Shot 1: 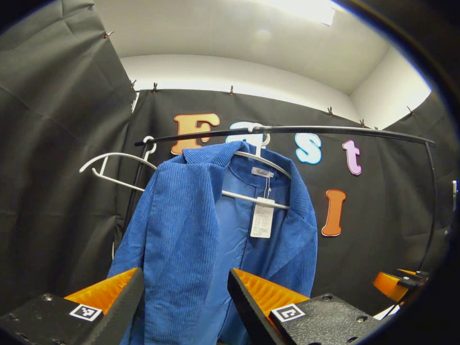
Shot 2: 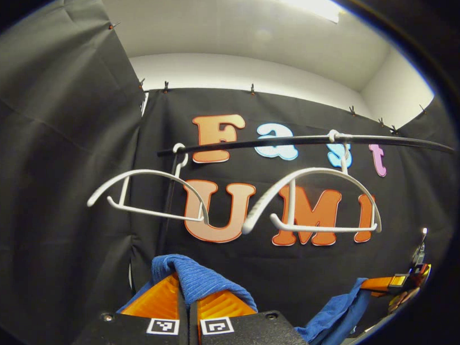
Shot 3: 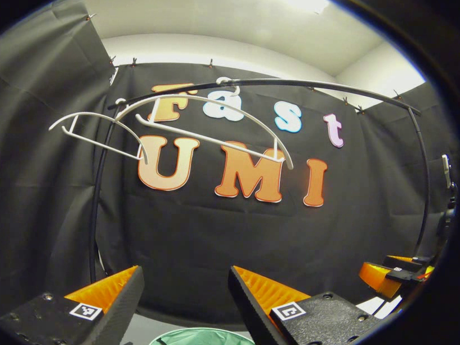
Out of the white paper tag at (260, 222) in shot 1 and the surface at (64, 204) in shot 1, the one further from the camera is the surface at (64, 204) in shot 1.
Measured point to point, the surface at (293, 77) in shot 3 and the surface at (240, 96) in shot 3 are 21.0 inches apart.
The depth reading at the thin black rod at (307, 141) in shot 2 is 12.1 inches.
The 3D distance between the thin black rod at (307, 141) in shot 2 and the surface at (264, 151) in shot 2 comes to 21.6 inches.
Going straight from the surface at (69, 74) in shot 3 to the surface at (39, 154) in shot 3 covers 17.5 inches.
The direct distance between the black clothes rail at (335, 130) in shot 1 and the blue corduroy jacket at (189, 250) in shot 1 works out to 15.4 inches.
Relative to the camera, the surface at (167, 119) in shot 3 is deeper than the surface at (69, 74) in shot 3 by 18.3 inches.
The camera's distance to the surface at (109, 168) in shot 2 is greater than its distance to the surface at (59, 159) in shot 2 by 10.4 inches.
